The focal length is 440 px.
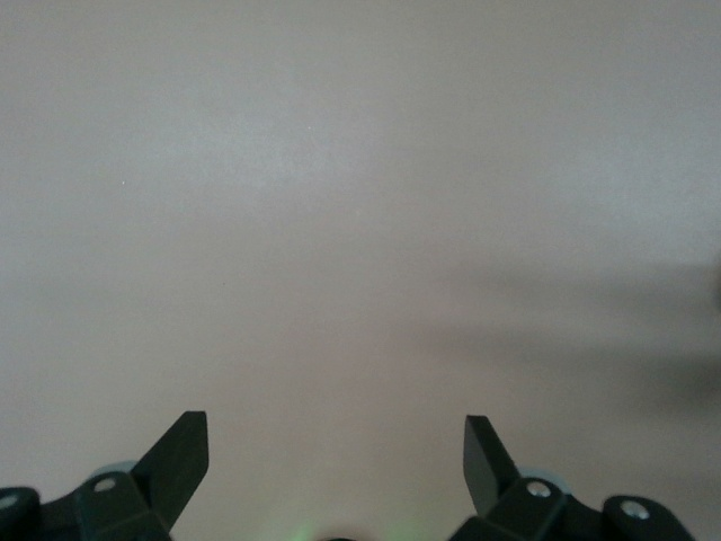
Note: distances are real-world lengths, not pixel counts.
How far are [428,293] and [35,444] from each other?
0.690m

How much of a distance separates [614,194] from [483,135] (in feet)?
0.645

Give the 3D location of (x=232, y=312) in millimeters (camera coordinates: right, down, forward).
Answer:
(-198, 56, 659)

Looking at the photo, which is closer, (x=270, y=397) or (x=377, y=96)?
(x=377, y=96)

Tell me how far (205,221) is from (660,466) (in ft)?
2.508

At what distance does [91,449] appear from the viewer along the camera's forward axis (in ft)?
2.328

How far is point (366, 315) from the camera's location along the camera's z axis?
644 millimetres

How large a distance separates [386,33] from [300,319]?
1.369 ft

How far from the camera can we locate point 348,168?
61.4 centimetres

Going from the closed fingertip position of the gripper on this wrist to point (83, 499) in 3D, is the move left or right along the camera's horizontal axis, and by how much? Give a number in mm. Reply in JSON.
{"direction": "left", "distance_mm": 56}

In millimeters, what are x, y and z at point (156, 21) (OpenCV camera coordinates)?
(-291, -354, 605)

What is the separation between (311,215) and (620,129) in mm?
437

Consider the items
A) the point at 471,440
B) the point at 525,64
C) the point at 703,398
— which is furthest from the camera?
the point at 703,398

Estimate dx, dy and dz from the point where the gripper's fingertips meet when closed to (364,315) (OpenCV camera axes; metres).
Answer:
(0.011, -0.004, 0.480)

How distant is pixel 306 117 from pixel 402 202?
178 mm

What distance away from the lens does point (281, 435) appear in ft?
2.240

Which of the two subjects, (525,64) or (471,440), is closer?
(471,440)

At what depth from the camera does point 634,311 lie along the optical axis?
61.5cm

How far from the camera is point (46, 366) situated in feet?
2.274

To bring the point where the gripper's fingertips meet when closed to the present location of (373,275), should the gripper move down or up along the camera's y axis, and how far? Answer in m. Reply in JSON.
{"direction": "up", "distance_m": 0.062}

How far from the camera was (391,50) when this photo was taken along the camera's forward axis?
1.929 ft

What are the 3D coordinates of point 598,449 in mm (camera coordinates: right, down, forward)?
(350, 259, 646)

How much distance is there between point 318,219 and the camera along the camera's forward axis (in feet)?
2.060

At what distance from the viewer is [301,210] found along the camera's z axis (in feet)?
2.060

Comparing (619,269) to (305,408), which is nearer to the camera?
(619,269)

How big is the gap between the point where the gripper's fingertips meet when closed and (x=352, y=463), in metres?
0.566

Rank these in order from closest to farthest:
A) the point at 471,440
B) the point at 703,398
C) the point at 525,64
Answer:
the point at 471,440, the point at 525,64, the point at 703,398
